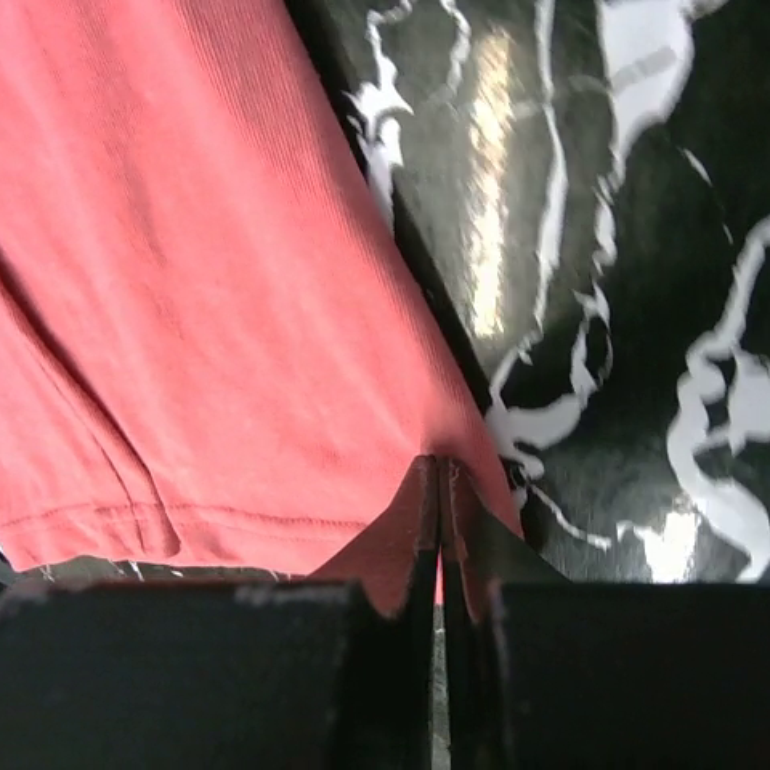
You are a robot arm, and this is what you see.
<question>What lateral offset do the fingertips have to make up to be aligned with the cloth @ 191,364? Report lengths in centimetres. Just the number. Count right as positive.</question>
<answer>-7</answer>
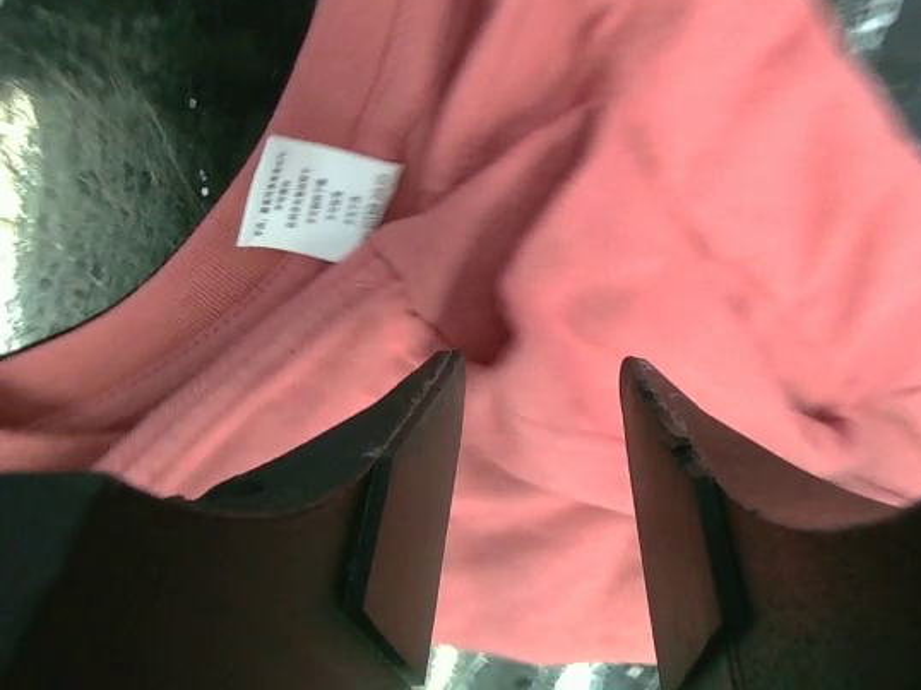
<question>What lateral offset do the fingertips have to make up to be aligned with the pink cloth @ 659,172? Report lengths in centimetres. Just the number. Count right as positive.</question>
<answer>3</answer>
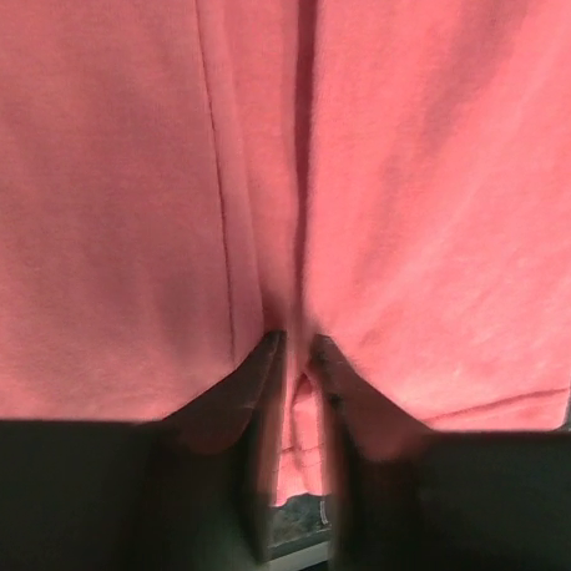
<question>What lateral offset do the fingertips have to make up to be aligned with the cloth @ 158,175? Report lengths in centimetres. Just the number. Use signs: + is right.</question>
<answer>-3</answer>
